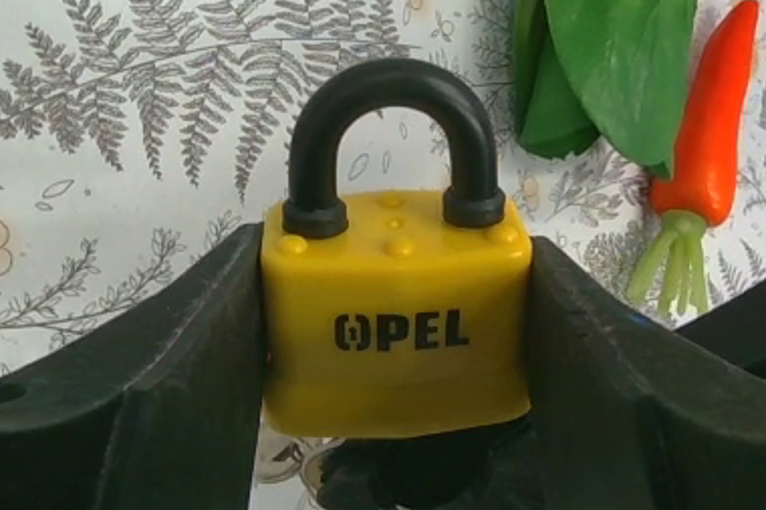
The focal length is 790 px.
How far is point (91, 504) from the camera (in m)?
0.07
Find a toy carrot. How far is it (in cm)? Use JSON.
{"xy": [692, 200], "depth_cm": 40.1}
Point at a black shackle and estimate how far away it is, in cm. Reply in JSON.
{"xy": [392, 81], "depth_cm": 11.8}
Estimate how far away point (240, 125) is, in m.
0.26
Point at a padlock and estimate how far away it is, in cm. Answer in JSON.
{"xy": [392, 287], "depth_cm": 12.2}
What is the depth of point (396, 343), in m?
0.13
